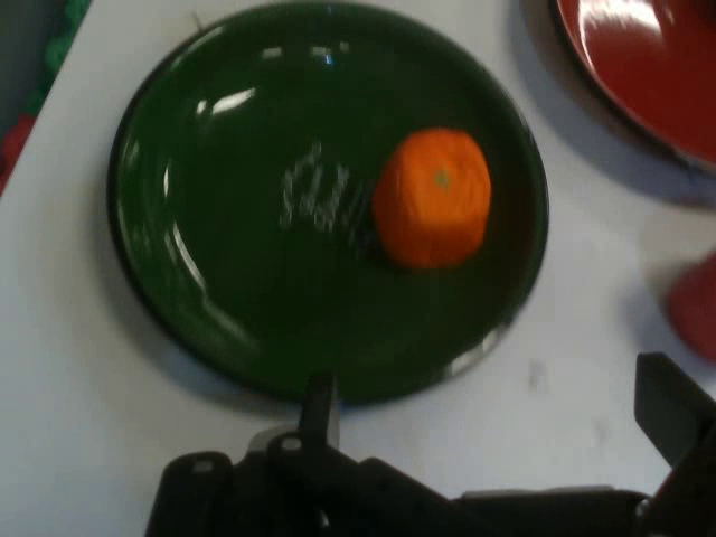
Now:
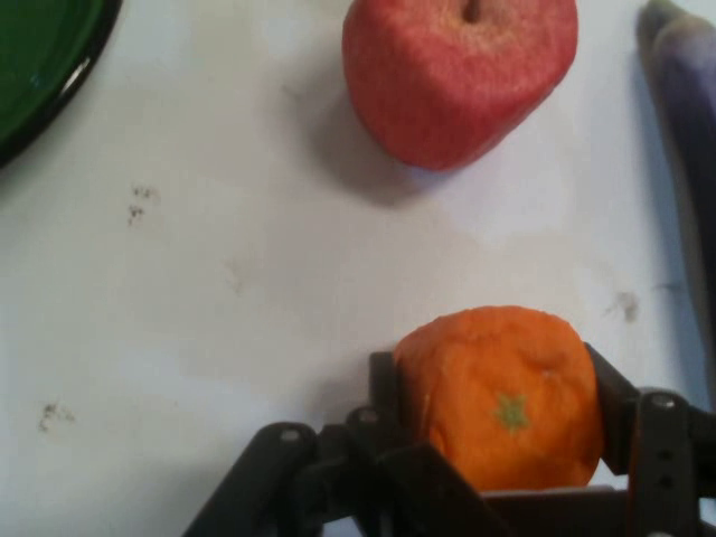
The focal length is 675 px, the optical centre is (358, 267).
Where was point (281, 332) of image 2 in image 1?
[630, 474]
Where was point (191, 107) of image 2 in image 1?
[562, 311]
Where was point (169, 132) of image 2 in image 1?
[549, 327]
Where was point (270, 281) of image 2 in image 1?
[620, 436]
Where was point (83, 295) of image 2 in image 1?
[506, 436]
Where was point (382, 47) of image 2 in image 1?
out of view
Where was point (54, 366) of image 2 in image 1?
[492, 483]
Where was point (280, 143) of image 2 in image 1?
[619, 339]
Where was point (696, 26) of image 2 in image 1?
out of view
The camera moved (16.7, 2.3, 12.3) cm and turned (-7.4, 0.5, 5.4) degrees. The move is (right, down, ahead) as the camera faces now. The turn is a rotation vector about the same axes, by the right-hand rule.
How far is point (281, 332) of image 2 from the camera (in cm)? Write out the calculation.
Match in image 1: (630, 474)
Lens distortion: small
Corrected for the turn = (630, 474) rotated by (7.4, -0.5, -5.4) degrees = (629, 356)
Parallax in x = 629 - 281 = 348 px
Pixels from centre = 629 - 358 = 271 px
Depth = (focal length × move right - pixels from centre × move ahead) / parallax = (675 × 16.7 - 271 × 12.3) / 348 = (11272.5 - 3333.3) / 348 = 7939.2 / 348 = 22.8 cm
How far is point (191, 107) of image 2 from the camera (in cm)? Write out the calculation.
Match in image 1: (562, 311)
Lens distortion: small
Corrected for the turn = (562, 311) rotated by (7.4, -0.5, -5.4) degrees = (555, 205)
Parallax in x = 555 - 191 = 364 px
Pixels from centre = 555 - 358 = 197 px
Depth = (focal length × move right - pixels from centre × move ahead) / parallax = (675 × 16.7 - 197 × 12.3) / 364 = (11272.5 - 2423.1) / 364 = 8849.4 / 364 = 24.3 cm
